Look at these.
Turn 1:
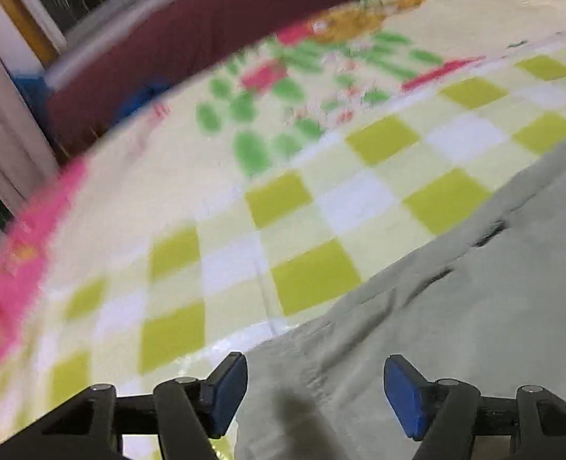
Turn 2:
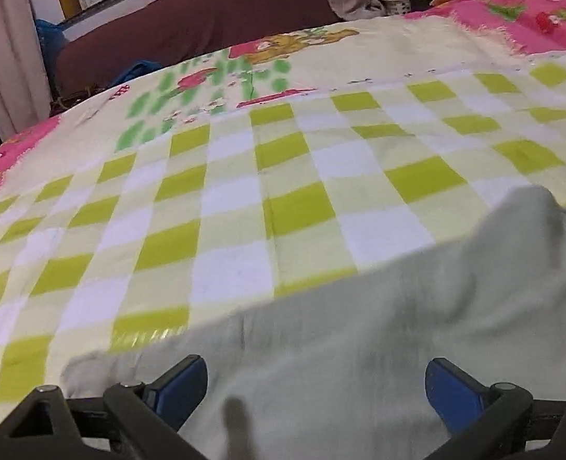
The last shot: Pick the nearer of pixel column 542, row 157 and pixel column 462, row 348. pixel column 462, row 348
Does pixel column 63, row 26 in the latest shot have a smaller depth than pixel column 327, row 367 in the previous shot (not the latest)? nope
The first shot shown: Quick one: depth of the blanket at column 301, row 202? 32.6 cm
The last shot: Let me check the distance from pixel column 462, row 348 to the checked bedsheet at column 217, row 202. 24.7 cm
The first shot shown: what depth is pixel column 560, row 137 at 23.9 cm
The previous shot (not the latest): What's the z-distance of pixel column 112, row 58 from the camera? 162.3 cm
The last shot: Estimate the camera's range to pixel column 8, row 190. 57.2 cm
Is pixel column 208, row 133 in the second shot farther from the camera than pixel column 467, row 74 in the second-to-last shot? yep
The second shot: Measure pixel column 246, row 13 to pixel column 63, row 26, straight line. 110.2 cm
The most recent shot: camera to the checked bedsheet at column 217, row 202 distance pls 34.2 cm
